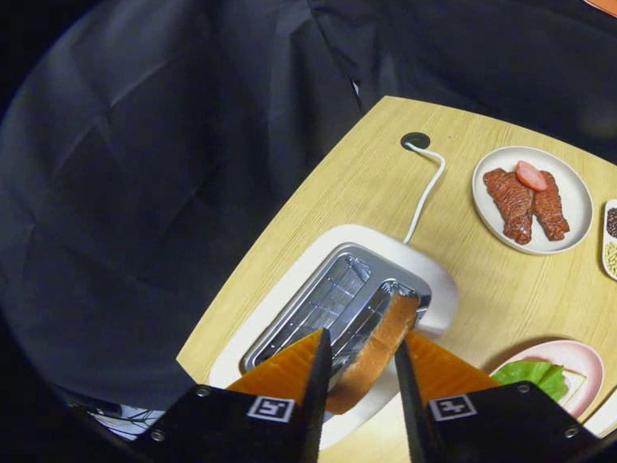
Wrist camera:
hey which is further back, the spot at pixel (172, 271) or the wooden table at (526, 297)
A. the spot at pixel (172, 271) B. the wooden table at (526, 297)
A. the spot at pixel (172, 271)
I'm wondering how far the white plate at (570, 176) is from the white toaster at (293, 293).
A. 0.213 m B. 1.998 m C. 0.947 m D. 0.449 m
D. 0.449 m
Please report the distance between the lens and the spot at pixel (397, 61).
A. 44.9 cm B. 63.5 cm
B. 63.5 cm
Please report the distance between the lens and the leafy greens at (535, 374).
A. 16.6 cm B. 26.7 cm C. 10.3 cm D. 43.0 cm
A. 16.6 cm
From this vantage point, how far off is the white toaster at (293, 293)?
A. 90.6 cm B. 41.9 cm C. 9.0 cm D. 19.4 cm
D. 19.4 cm
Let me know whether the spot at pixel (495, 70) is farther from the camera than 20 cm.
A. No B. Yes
B. Yes
